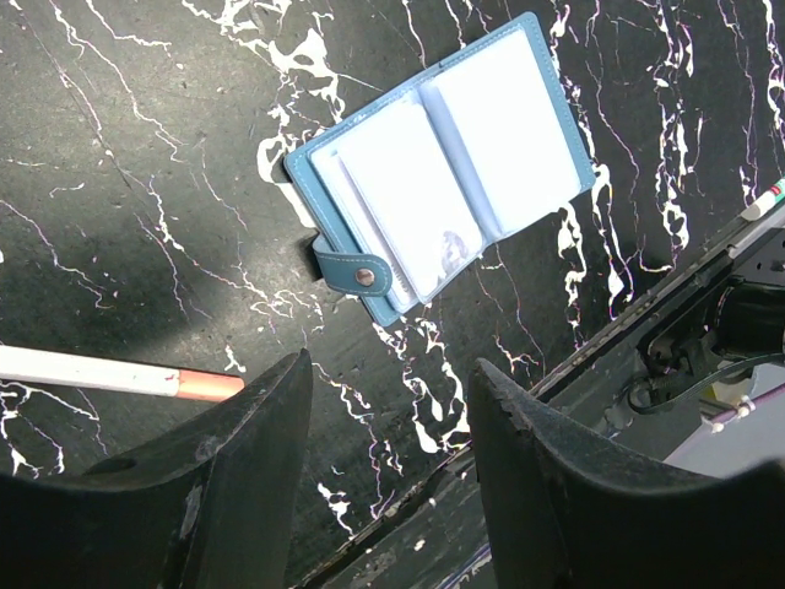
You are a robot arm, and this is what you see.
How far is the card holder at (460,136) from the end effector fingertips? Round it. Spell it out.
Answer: Seventeen centimetres
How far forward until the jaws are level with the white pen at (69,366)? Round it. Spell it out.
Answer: Four centimetres
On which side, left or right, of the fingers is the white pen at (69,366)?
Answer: Left
